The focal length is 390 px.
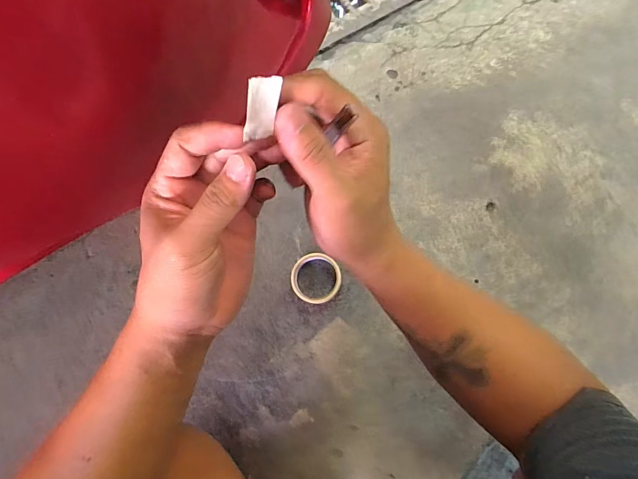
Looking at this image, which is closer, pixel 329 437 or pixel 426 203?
pixel 329 437

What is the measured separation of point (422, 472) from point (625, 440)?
510mm

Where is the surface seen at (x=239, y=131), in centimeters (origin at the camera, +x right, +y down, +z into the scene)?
(-4.6, -6.2, 22.1)

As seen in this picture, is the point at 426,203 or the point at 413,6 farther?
the point at 413,6

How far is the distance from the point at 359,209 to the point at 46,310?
77.4cm

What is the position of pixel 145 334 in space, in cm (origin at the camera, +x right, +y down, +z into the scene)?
(-11.0, 6.0, 24.4)

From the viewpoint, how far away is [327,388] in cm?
69.3

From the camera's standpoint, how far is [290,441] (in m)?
0.680

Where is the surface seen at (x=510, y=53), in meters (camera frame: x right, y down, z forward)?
(0.407, -0.396, 0.821)

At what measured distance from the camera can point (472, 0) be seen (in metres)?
0.866

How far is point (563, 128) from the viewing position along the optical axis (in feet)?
2.561

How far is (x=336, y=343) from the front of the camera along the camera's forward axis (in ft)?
2.329

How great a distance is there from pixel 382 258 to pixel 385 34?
757 mm

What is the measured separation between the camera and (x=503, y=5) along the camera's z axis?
33.87 inches

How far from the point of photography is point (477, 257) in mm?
735

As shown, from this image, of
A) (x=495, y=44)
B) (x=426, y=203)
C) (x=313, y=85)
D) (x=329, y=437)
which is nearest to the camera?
(x=313, y=85)

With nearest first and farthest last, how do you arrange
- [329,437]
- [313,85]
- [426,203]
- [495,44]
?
[313,85] → [329,437] → [426,203] → [495,44]

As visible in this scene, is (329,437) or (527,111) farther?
(527,111)

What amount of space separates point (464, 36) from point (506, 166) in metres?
0.315

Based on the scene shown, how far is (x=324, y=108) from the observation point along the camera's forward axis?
0.241m

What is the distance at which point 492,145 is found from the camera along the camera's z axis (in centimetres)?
77.9

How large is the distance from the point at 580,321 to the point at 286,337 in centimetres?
53.9

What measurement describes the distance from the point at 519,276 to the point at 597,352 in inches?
7.07
